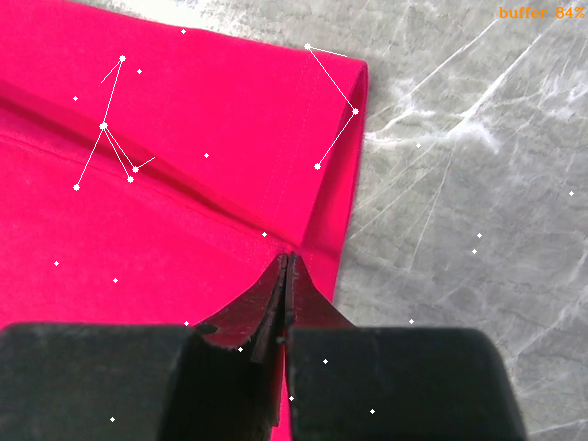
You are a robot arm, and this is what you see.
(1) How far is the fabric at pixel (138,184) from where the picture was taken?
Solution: ~184 mm
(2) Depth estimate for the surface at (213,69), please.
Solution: ~163 mm
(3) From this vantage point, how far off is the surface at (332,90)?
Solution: ~158 mm
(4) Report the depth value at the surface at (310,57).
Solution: ~157 mm
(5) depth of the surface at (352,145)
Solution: ~164 mm
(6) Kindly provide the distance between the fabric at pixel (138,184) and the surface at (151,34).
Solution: ~71 mm
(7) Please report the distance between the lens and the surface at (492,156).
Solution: ~160 mm
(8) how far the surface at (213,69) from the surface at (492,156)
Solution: ~131 mm
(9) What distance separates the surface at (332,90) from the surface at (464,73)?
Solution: ~57 mm
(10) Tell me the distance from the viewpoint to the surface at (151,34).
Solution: ~163 mm
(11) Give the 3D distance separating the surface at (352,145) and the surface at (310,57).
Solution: ~42 mm
